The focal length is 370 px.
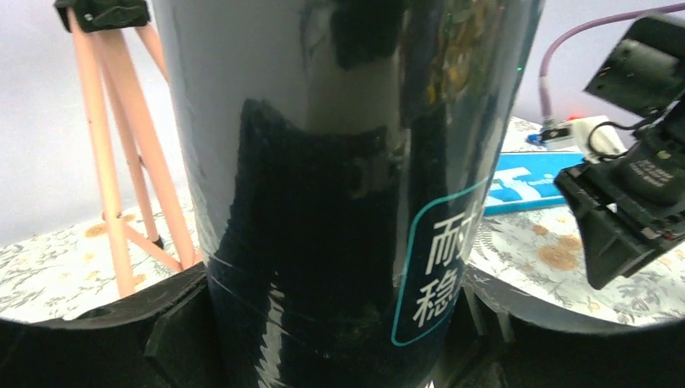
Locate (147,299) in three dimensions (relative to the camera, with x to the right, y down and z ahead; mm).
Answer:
(-45, 24, 82)

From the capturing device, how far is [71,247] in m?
0.52

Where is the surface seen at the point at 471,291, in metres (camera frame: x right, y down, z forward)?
(0.033, 0.025, 0.093)

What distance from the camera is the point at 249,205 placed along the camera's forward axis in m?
0.06

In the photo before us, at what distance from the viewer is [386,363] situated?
0.260 ft

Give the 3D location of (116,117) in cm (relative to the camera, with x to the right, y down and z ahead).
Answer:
(-20.9, -7.1, 33.7)

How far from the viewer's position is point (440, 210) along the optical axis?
0.06 meters

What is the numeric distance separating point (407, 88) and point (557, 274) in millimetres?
453

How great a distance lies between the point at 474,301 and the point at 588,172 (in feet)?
1.06

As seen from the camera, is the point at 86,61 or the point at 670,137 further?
the point at 670,137

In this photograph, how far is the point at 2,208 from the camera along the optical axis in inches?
20.77

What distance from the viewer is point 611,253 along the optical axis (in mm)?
335

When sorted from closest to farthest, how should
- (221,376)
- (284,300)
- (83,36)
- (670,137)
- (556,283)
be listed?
1. (284,300)
2. (221,376)
3. (83,36)
4. (670,137)
5. (556,283)

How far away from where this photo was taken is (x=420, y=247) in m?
0.07

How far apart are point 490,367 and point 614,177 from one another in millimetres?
333

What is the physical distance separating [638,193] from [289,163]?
373 millimetres

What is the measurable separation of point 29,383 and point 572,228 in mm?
569

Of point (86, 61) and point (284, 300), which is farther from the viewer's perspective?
point (86, 61)

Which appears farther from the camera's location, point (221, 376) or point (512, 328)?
point (221, 376)

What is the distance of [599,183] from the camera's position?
334 millimetres

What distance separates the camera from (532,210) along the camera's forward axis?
53.2cm

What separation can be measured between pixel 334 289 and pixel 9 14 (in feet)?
1.98

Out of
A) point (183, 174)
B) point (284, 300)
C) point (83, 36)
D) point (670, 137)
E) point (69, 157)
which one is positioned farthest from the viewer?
point (183, 174)
